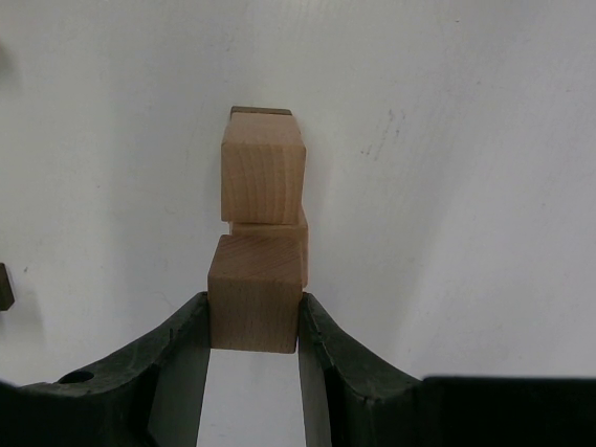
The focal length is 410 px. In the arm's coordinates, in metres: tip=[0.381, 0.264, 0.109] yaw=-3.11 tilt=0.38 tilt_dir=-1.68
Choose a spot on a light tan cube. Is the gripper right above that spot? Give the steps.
Light tan cube: at (296, 230)
Where the gripper would land: (254, 300)
Gap right in the picture: about 0.017 m
Gap up in the picture: about 0.018 m
Picture right, in the arm's axes = (cos(yaw), sin(yaw)) = (cos(-3.11), sin(-3.11)) = (-1.000, -0.032)
Picture up, in the arm's axes = (-sin(yaw), cos(yaw)) = (0.032, -1.000)
Move = gap right * picture right + gap up * picture up = 0.017 * (-1.000, -0.032) + 0.018 * (0.032, -1.000) = (-0.016, -0.019) m
New position = tip + move = (0.381, 0.264) + (-0.016, -0.019) = (0.365, 0.245) m
Distance to move = sqrt((-0.016)^2 + (-0.019)^2) = 0.025 m
Lined up (within 0.02 m)? 0.025 >= 0.02, so no
